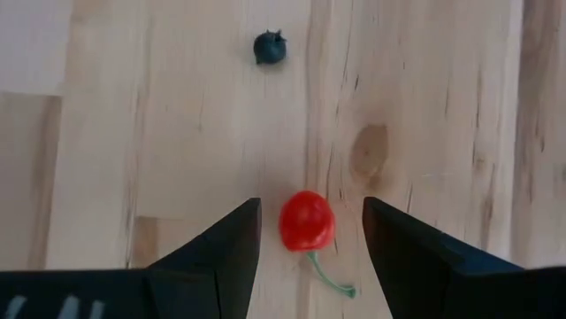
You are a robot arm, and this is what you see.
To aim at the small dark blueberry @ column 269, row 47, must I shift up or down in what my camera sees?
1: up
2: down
1
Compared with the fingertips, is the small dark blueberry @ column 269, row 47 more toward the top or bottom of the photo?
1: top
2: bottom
1
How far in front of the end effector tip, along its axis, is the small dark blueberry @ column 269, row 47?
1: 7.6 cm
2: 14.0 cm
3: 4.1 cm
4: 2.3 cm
3
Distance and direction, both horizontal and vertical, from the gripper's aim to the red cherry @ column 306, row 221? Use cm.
0.4 cm to the left, 0.5 cm down
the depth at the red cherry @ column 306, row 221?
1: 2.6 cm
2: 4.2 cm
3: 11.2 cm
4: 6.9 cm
3
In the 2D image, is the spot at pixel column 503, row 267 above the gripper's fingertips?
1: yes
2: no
2
